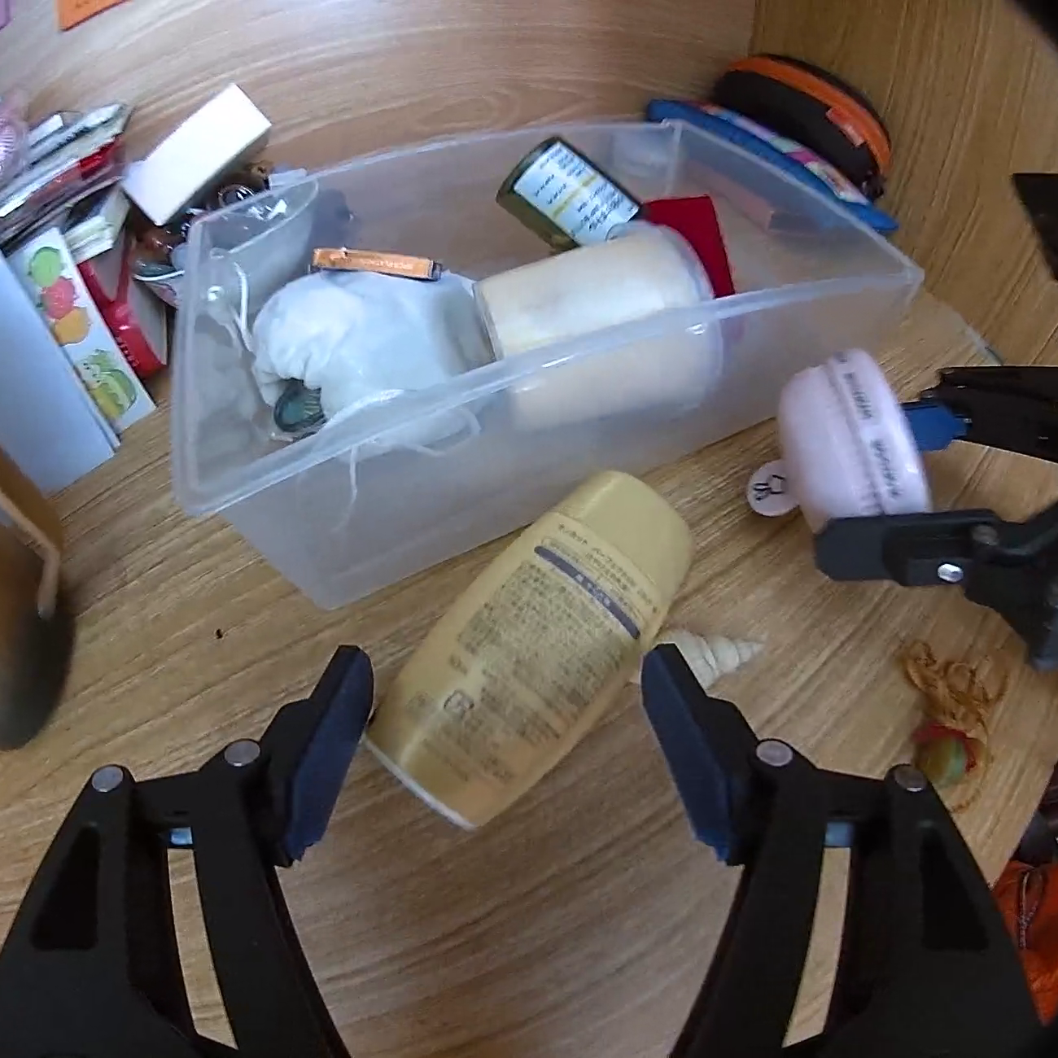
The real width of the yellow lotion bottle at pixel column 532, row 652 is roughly 5 centimeters.
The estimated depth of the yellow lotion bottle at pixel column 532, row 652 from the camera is 11 centimeters.
